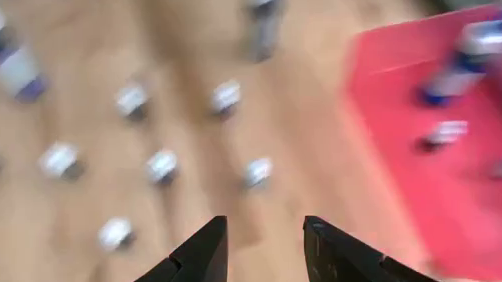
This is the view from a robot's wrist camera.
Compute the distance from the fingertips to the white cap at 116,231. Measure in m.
0.197 metres
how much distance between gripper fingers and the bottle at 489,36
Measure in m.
0.310 metres
